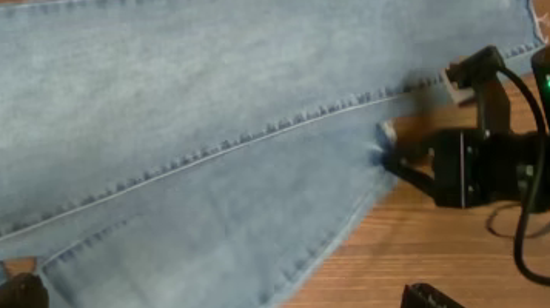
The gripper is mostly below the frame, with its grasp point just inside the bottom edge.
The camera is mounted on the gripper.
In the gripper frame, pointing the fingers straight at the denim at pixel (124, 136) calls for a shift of 95 millimetres to the left and 143 millimetres down.
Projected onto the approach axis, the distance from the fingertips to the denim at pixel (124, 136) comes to 343 millimetres.
